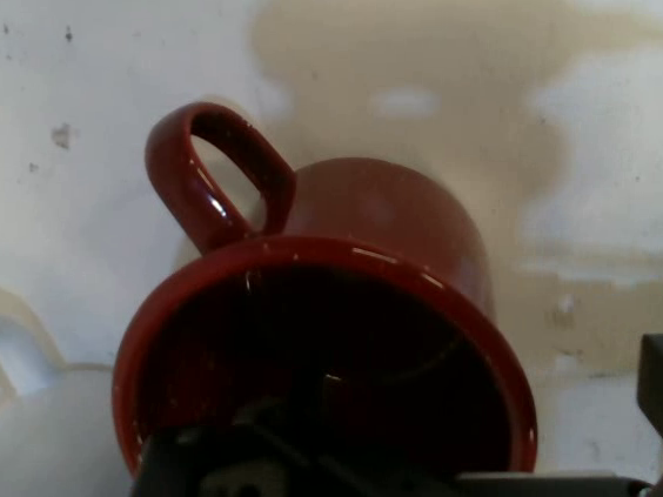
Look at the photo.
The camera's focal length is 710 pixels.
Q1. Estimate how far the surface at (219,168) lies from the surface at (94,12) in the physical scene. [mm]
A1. about 62 mm

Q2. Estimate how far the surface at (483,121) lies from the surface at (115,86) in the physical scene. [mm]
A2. about 119 mm

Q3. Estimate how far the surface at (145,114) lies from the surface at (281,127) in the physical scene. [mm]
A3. about 46 mm

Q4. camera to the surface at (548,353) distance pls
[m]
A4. about 0.247 m

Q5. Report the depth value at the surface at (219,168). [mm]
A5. about 243 mm

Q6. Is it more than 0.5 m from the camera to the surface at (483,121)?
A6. no

